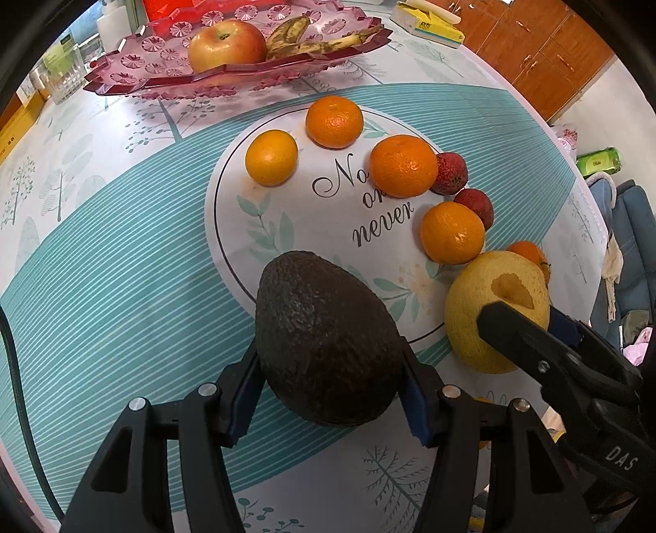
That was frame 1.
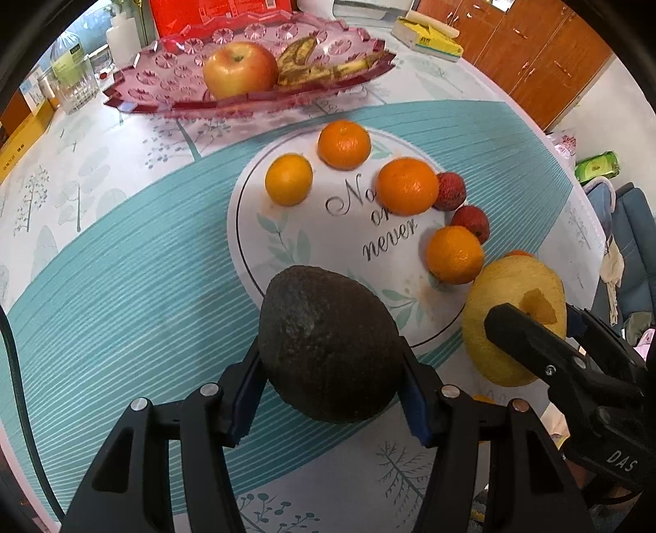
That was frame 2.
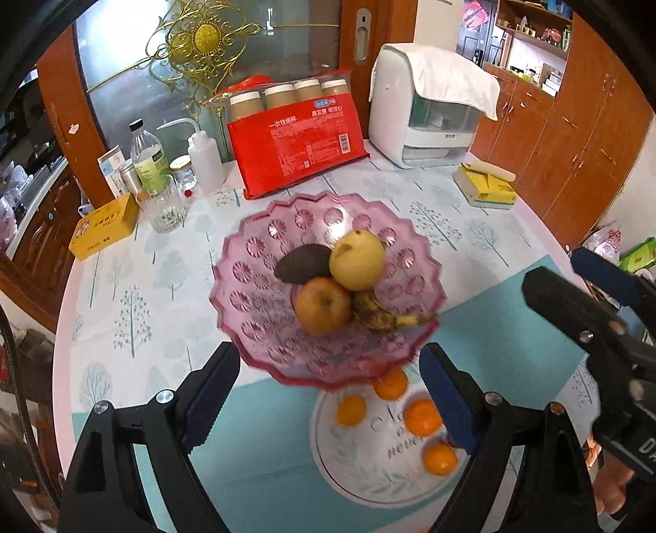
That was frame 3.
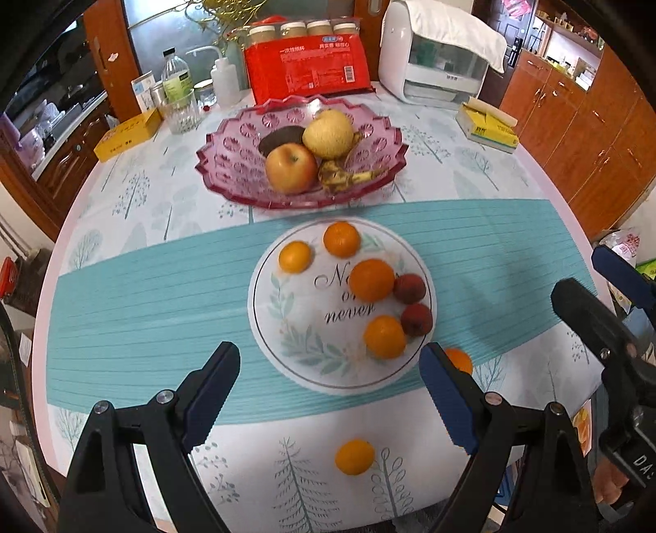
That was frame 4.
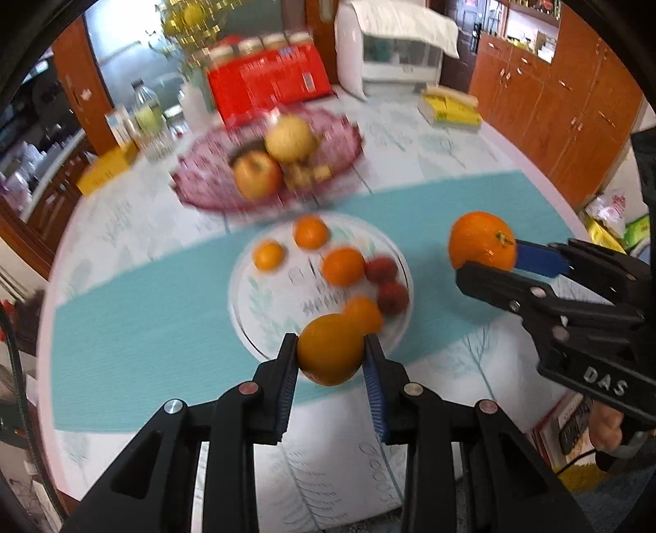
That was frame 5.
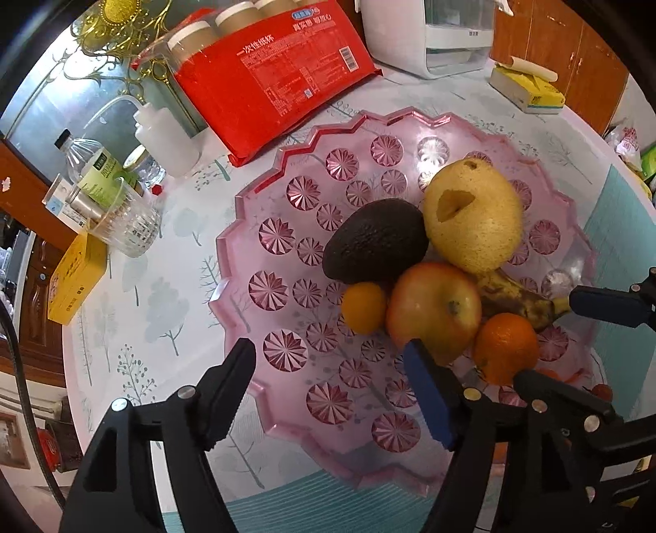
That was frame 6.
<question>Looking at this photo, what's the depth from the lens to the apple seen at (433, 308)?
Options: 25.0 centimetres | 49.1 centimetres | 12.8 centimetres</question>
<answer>12.8 centimetres</answer>
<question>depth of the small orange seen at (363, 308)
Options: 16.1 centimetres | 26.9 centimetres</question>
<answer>16.1 centimetres</answer>
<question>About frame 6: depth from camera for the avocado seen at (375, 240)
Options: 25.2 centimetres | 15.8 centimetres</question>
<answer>15.8 centimetres</answer>
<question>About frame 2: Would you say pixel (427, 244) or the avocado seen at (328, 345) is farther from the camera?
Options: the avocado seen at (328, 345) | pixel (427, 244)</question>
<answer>pixel (427, 244)</answer>
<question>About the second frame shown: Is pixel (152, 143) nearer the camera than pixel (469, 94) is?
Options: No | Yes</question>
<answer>Yes</answer>
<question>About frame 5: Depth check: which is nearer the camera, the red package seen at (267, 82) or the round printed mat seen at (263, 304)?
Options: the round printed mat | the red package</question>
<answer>the round printed mat</answer>
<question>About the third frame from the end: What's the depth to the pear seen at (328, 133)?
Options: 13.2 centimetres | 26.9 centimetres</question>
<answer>26.9 centimetres</answer>
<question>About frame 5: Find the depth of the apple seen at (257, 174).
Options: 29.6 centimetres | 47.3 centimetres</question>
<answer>29.6 centimetres</answer>
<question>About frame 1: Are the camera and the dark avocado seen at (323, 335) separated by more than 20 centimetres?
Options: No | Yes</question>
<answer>No</answer>
